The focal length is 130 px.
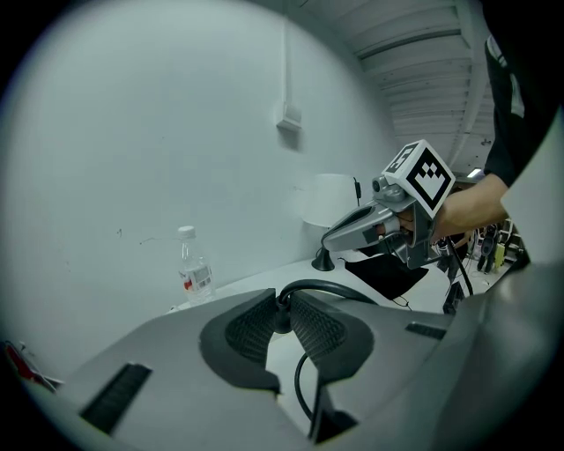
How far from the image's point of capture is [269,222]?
0.457 meters

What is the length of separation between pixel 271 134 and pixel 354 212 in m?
0.380

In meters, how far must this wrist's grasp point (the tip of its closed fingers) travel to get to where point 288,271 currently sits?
0.401

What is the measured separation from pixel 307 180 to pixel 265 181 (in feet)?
0.610

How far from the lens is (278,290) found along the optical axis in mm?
385

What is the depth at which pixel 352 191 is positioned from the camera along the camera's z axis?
1.308 feet

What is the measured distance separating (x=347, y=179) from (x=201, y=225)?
1.515 ft

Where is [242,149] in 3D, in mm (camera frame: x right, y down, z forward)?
(-118, -230, 359)

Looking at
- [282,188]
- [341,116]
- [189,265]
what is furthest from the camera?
[341,116]

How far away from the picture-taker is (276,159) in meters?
0.427

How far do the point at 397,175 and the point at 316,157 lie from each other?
474 mm

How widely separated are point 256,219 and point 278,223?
3.41 inches

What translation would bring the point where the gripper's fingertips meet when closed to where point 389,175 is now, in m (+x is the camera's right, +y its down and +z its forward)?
(0.128, -0.117, 0.026)

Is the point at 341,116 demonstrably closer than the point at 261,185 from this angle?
No

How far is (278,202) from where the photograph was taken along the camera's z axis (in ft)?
1.514

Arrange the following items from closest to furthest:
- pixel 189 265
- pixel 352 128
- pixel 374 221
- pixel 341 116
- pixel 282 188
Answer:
1. pixel 374 221
2. pixel 189 265
3. pixel 282 188
4. pixel 341 116
5. pixel 352 128

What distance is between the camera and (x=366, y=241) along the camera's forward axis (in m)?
0.152

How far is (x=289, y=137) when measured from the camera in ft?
1.429

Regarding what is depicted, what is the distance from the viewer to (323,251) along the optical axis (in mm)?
514

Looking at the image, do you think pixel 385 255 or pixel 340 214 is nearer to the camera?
pixel 340 214

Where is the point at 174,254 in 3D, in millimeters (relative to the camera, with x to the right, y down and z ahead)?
(-293, 78, 302)

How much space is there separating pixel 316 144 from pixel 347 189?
0.273 meters

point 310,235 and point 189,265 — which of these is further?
point 310,235

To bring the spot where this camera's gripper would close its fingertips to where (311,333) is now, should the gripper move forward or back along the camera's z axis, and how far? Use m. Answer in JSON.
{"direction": "back", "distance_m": 0.030}

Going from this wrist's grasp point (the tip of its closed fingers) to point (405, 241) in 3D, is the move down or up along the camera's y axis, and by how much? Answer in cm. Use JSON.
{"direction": "up", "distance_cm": 3.1}

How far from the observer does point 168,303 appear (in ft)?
0.968

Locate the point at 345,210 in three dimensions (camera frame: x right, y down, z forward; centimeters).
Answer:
(20.0, -4.7, 39.8)
